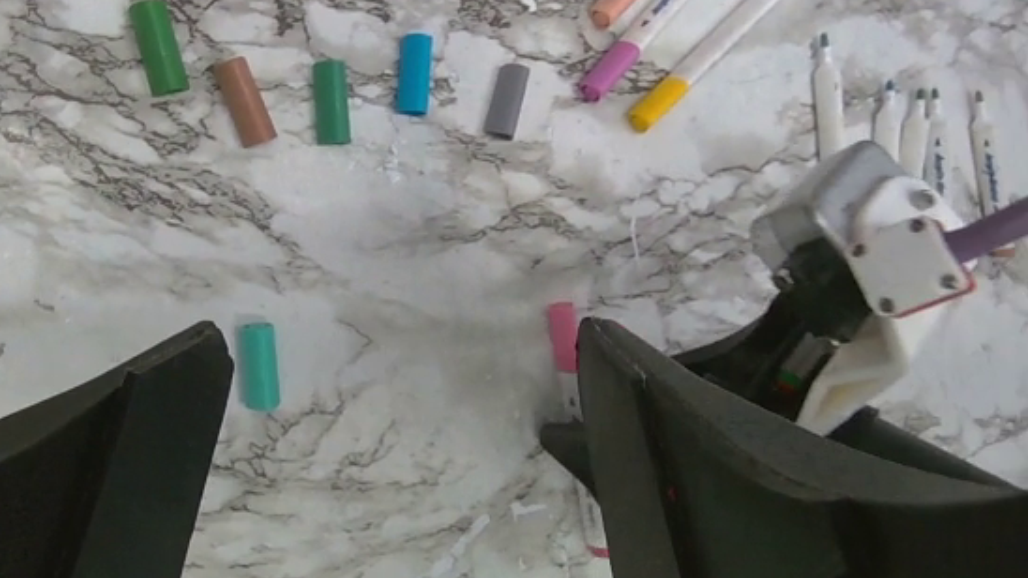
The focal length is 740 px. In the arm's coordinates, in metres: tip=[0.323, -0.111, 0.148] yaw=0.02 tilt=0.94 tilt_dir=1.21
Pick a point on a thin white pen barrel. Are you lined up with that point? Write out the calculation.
Thin white pen barrel: pixel (743, 17)
Spot straight below the gripper: (249, 287)
Error right in the picture ~ 0.240 m
Error up in the picture ~ 0.122 m
Picture right, in the arm's axes = (cos(yaw), sin(yaw)) = (cos(0.02), sin(0.02)) = (1.000, 0.020)
Picture up, in the arm's axes = (-sin(yaw), cos(yaw)) = (-0.020, 1.000)
Move = error right * picture right + error up * picture up = 0.240 * (1.000, 0.020) + 0.122 * (-0.020, 1.000) = (0.238, 0.127) m
New position = tip + move = (0.323, -0.111) + (0.238, 0.127) = (0.561, 0.016) m
Distance to move = sqrt(0.238**2 + 0.127**2) = 0.270 m
Lined up (within 0.02 m)? 0.270 >= 0.02, so no
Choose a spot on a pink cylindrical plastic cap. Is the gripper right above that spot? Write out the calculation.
Pink cylindrical plastic cap: pixel (623, 55)
Spot straight below the gripper: (249, 287)
Error right in the picture ~ 0.164 m
Error up in the picture ~ 0.097 m
Picture right, in the arm's axes = (cos(yaw), sin(yaw)) = (cos(0.02), sin(0.02)) = (1.000, 0.020)
Picture up, in the arm's axes = (-sin(yaw), cos(yaw)) = (-0.020, 1.000)
Move = error right * picture right + error up * picture up = 0.164 * (1.000, 0.020) + 0.097 * (-0.020, 1.000) = (0.162, 0.100) m
New position = tip + move = (0.323, -0.111) + (0.162, 0.100) = (0.485, -0.011) m
Distance to move = sqrt(0.162**2 + 0.100**2) = 0.190 m
Lined up (within 0.02 m)? 0.190 >= 0.02, so no
